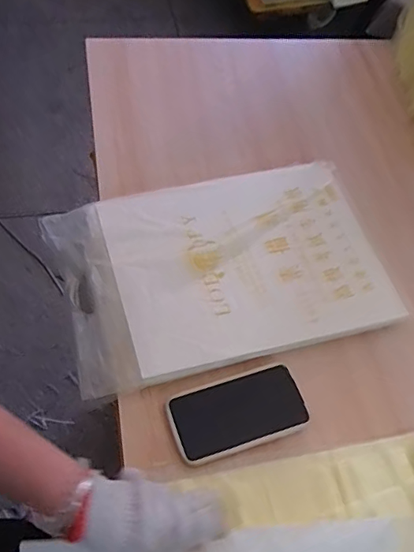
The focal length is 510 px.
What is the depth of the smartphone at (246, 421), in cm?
61.5
